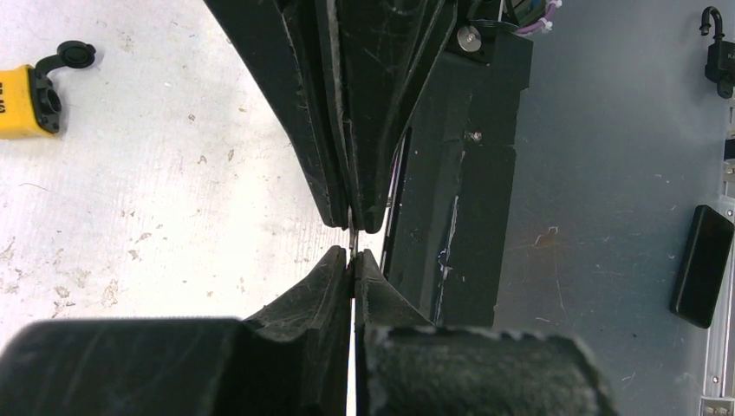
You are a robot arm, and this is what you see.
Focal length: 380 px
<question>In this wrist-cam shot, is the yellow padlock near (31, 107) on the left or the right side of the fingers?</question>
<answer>left</answer>
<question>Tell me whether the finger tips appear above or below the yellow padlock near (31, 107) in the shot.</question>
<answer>below</answer>
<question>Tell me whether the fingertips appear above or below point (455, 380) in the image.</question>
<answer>above</answer>
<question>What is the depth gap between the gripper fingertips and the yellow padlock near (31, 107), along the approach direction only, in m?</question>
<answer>0.137 m</answer>
